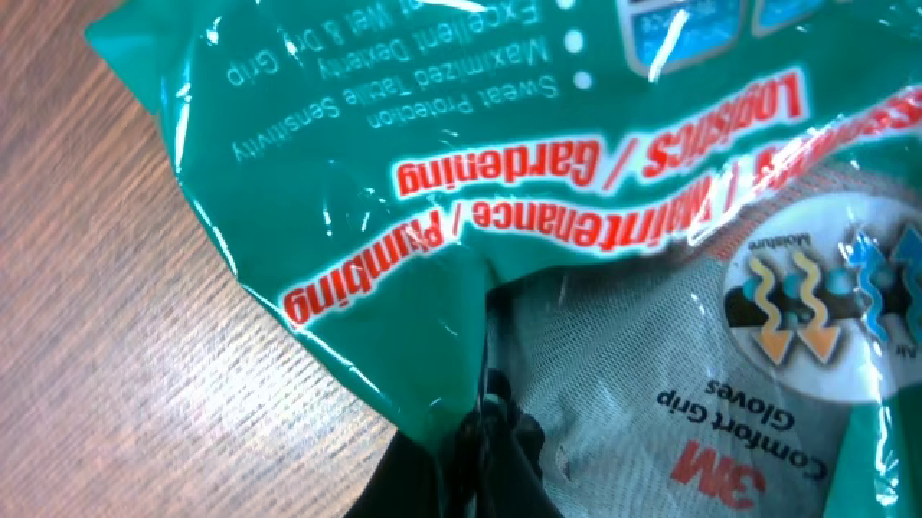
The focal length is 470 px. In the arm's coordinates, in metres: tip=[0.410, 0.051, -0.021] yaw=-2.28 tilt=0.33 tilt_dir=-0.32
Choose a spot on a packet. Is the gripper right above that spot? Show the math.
Packet: pixel (578, 187)
Spot straight below the gripper: (455, 428)
Error right in the image: about 0.023 m
Error up in the image: about 0.049 m
Image right, in the arm's axes = (cos(yaw), sin(yaw)) = (cos(-2.28), sin(-2.28)) = (-0.651, -0.759)
Image up, in the arm's axes = (-sin(yaw), cos(yaw)) = (0.759, -0.651)
Move = error right * image right + error up * image up = 0.023 * (-0.651, -0.759) + 0.049 * (0.759, -0.651) = (0.022, -0.049) m
Target = tip + move = (0.410, 0.051) + (0.022, -0.049) = (0.432, 0.002) m
Distance to move = sqrt(0.022^2 + (-0.049)^2) = 0.054 m
Lined up (within 0.02 m)? 0.054 >= 0.02, so no
